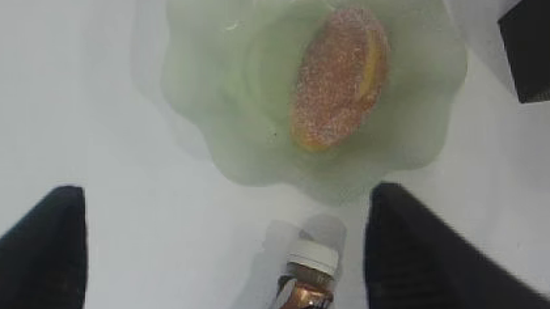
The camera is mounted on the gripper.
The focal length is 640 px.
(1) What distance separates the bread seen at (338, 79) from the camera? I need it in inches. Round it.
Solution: Roughly 18 inches.
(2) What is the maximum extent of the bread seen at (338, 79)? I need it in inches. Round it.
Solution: I'd guess 4 inches.
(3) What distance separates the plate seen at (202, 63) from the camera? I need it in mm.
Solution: Maybe 486 millimeters.
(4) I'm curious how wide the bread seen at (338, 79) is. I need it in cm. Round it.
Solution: Just about 6 centimeters.
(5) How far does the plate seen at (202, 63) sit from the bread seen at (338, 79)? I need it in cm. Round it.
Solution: It's about 10 centimeters.
